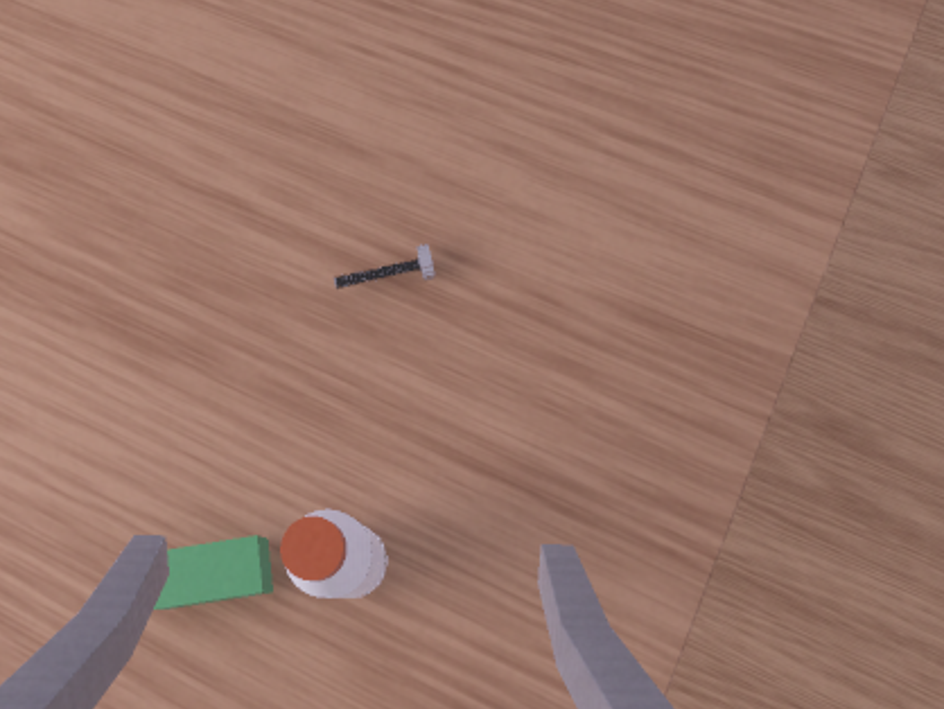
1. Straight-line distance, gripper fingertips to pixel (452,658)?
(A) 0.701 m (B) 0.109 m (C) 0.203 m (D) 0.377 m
D
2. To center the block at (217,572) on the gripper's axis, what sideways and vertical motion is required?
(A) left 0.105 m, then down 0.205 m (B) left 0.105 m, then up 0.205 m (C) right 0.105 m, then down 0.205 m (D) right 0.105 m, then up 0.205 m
A
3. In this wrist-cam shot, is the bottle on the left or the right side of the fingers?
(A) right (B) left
B
